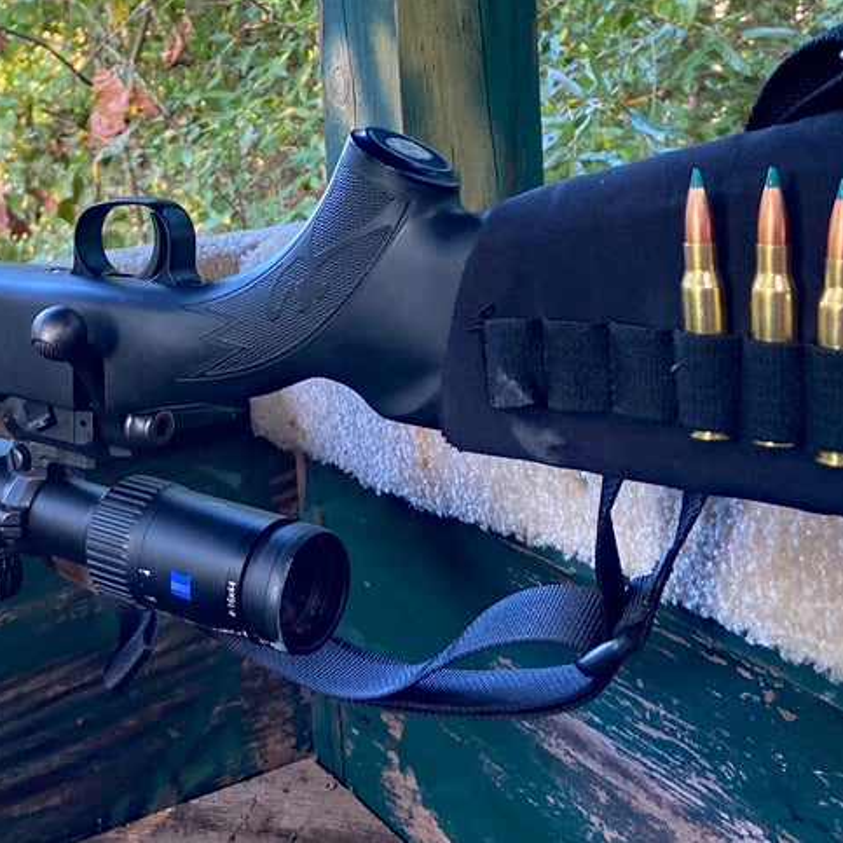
Q: Depth reading at the rifle cartridge at pixel <842, 302> (m)? Number only.
A: 0.425
Q: Determine the additional camera distance of the spot at pixel <199, 362> over the rifle at pixel <527, 349>. Give it in m. Number only.
A: 0.093
Q: How far back from the lens is the black nylon sling strap at pixel <508, 625> (m)? Number only.
A: 0.550
Q: Along the viewing direction, how far away is the spot at pixel <386, 236> (m)? Number only.
A: 0.539
Q: How much farther from the camera is the spot at pixel <484, 110> than the spot at pixel <89, 323> (m)? Number only.
A: 0.164
Q: How far into the scene is the black scope tube, counting from the camera (m)? Number only.
A: 0.636
Q: Give the 3D distance separating the black nylon sling strap at pixel <508, 625> and the black scope tube at pixel <56, 522>. Give it in m. Number only.
A: 0.182
